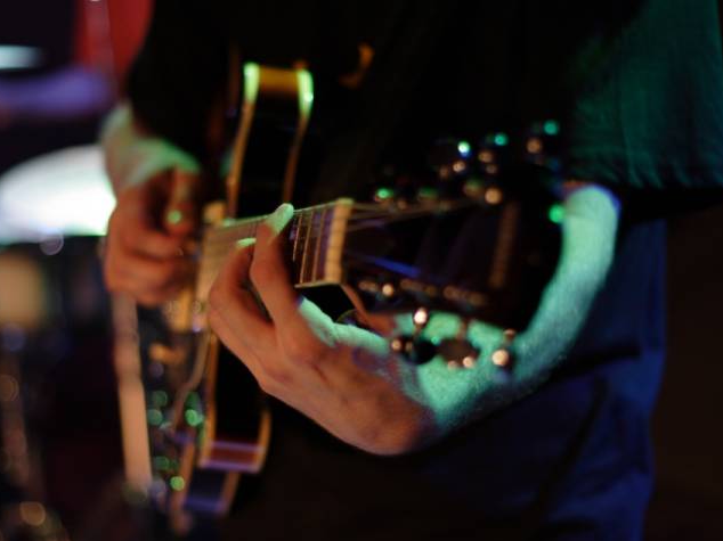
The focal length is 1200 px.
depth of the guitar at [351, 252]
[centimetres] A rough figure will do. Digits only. 85
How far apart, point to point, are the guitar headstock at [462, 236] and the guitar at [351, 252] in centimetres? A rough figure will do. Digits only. 8
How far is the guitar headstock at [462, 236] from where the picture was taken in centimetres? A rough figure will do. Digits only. 86
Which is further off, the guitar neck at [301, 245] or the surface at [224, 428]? surface at [224, 428]
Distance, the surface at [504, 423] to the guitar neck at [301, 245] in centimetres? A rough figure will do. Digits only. 36
